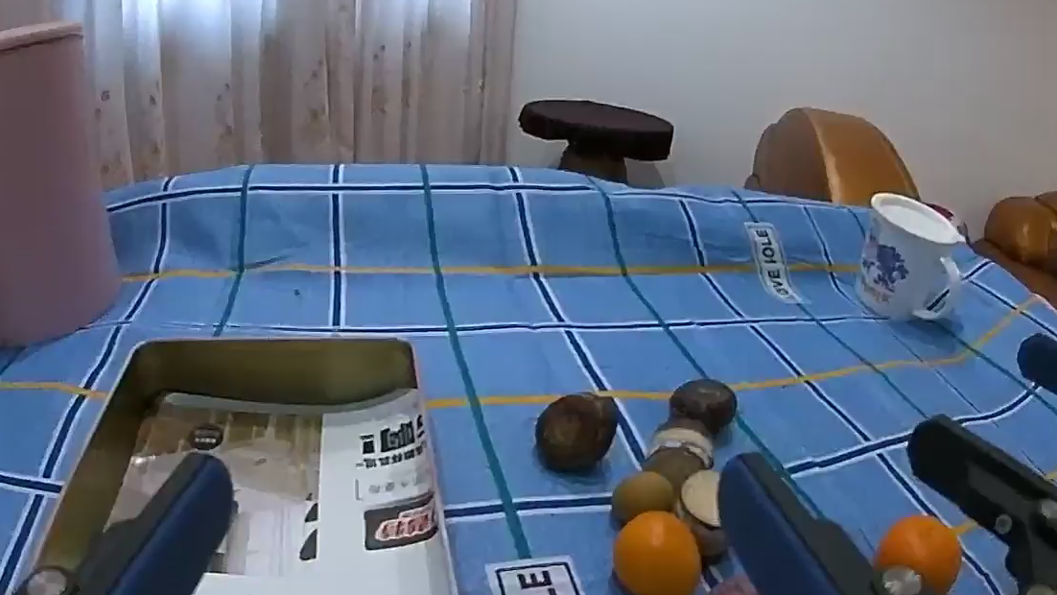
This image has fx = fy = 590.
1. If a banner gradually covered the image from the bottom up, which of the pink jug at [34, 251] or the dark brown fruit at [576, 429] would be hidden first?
the dark brown fruit
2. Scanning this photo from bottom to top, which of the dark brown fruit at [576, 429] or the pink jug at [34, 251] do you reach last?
the pink jug
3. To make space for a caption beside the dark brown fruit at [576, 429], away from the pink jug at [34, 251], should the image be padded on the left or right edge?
right
